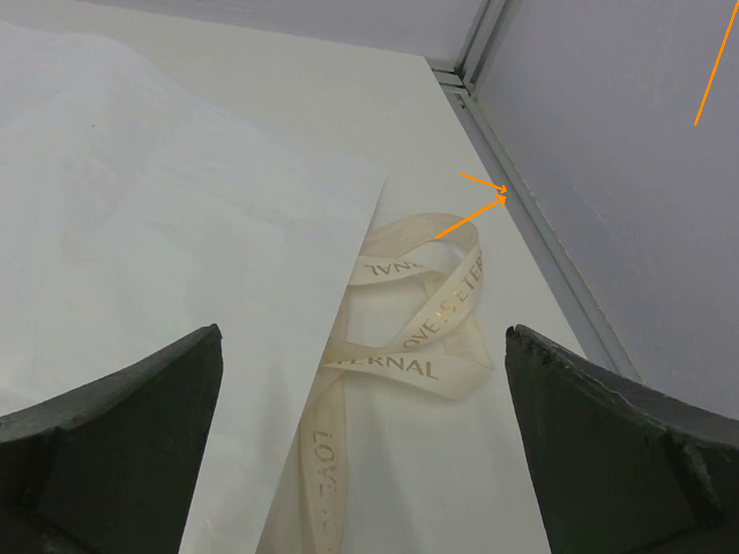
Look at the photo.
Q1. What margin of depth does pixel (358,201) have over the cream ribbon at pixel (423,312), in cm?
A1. About 5.7 cm.

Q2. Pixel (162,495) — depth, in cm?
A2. About 10.5 cm.

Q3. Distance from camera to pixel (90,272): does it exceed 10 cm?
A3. Yes.

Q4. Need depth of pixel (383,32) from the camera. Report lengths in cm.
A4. About 53.0 cm.

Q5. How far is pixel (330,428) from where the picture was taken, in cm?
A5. About 23.7 cm.

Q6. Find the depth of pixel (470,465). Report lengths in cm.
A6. About 24.3 cm.

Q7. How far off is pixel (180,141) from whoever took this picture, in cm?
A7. About 33.6 cm.

